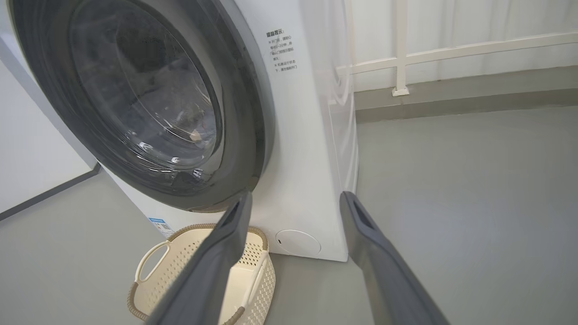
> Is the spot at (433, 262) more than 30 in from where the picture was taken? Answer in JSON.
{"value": false}
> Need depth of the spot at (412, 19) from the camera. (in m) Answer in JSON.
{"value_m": 0.881}
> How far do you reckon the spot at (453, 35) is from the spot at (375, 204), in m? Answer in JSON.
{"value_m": 0.798}
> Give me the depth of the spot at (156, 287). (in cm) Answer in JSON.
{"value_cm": 49.1}
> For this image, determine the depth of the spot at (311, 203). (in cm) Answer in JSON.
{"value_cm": 40.3}
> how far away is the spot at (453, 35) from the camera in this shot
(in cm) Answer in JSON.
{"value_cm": 86.9}
